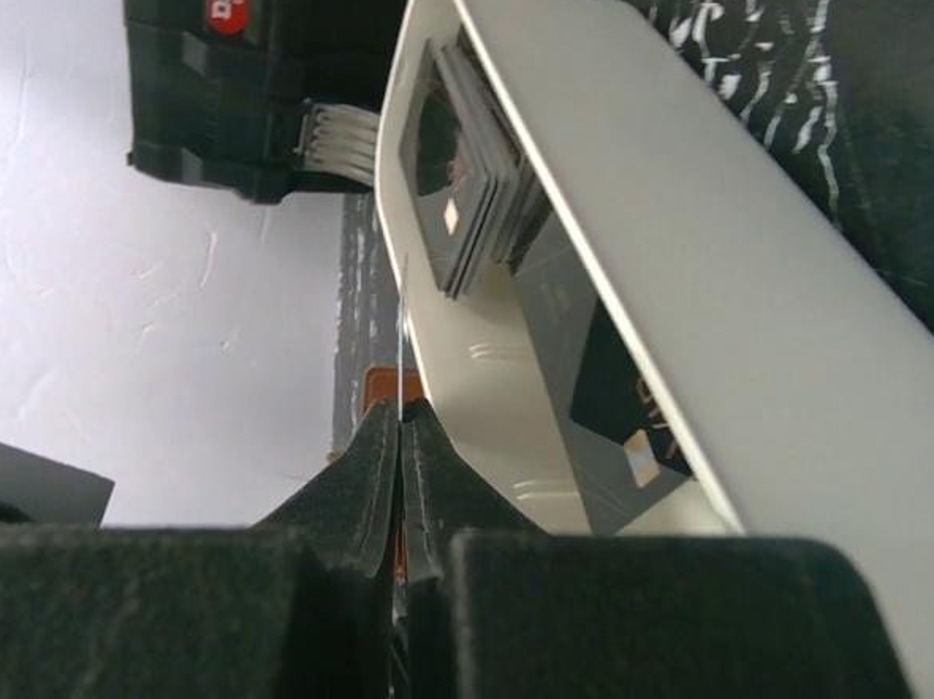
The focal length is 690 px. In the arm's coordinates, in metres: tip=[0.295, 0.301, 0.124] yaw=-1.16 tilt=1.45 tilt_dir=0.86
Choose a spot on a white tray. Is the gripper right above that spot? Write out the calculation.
White tray: pixel (854, 449)
Going straight down, the gripper lands at: (608, 418)
Offset right in the picture ≈ 0.057 m
Offset up in the picture ≈ -0.010 m
Picture right, in the arm's axes = (cos(yaw), sin(yaw)) = (cos(-1.16), sin(-1.16)) = (0.399, -0.917)
Picture up, in the arm's axes = (-sin(yaw), cos(yaw)) = (0.917, 0.399)
Move = offset right · picture right + offset up · picture up = 0.057 · (0.399, -0.917) + (-0.010) · (0.917, 0.399) = (0.014, -0.056) m
Goal = tip + move = (0.295, 0.301) + (0.014, -0.056) = (0.309, 0.245) m
Length of the move = √(0.014² + (-0.056)²) = 0.058 m
Lined up (within 0.02 m)? 0.058 ≥ 0.02, so no
